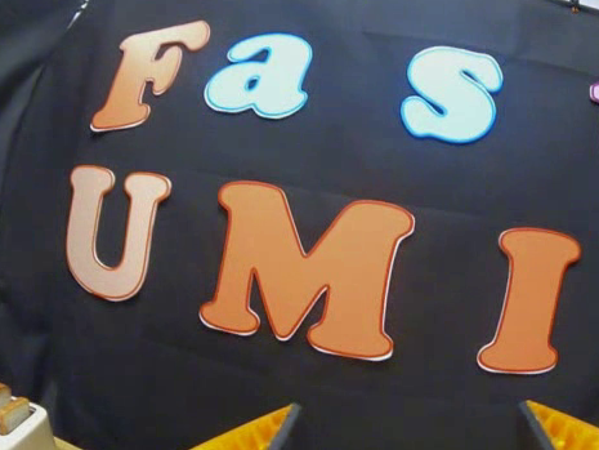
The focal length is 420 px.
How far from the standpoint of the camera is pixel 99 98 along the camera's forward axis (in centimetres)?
83.8

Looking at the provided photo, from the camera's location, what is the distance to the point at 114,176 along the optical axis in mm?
788

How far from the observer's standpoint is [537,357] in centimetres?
58.0

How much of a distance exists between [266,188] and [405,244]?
0.251m

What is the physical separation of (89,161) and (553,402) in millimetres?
1037

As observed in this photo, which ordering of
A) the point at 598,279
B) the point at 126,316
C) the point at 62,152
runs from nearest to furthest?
the point at 598,279
the point at 126,316
the point at 62,152

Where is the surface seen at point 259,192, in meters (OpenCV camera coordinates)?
(-0.068, -0.061, 0.705)

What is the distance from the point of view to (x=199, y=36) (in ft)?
2.640

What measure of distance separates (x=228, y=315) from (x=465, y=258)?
1.323ft

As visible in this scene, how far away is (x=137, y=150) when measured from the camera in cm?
78.4

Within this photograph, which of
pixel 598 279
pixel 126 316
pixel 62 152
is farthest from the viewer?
pixel 62 152

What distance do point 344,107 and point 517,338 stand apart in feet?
1.745

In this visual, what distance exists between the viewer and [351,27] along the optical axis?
72.2 centimetres

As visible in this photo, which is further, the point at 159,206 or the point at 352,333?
the point at 159,206

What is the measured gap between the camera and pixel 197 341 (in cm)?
69.9

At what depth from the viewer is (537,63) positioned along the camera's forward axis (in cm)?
64.2

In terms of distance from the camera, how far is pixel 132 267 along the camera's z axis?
752mm

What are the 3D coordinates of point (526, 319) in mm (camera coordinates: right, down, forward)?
(358, 176, 592)

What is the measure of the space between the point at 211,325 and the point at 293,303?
0.152 meters

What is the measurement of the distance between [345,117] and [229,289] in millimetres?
380

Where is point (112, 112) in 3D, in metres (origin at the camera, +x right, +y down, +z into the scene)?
(-0.417, -0.269, 0.821)

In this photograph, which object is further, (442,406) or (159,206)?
(159,206)

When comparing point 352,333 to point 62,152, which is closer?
point 352,333
